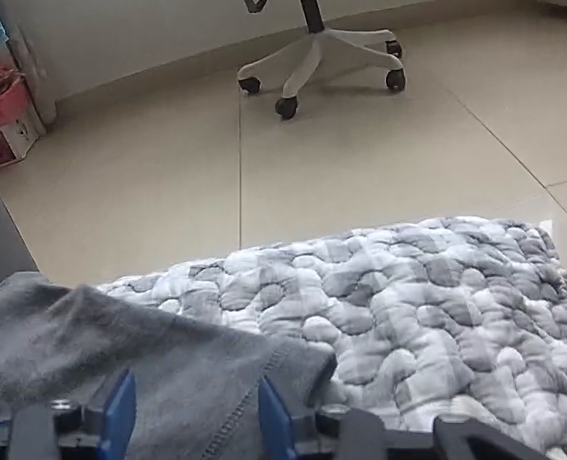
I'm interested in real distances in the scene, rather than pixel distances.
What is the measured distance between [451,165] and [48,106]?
5.205 feet

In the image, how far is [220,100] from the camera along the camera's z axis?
5.789 feet

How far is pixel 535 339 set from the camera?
20.1cm

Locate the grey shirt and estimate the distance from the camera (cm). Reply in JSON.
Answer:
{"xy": [59, 352], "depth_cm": 21.0}

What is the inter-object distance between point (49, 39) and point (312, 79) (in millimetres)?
1097

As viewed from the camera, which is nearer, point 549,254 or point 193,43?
point 549,254

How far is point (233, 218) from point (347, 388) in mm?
956

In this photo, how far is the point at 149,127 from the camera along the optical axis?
171.4cm

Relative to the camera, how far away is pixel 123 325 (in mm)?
213

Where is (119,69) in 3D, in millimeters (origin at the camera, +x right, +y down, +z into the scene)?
(-646, -657, 2060)

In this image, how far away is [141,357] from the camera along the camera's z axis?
203mm

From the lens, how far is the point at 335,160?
4.072 ft

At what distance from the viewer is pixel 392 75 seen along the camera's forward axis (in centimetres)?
147.7

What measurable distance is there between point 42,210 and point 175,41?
96.4cm

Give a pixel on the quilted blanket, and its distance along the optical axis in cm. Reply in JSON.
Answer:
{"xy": [446, 308], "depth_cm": 21.3}

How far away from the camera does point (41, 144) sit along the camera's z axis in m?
1.898

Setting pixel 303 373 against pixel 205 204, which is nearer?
pixel 303 373

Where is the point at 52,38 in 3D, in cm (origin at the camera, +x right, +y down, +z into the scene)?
(-90.0, -78.8, 195.0)

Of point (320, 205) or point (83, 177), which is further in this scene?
point (83, 177)
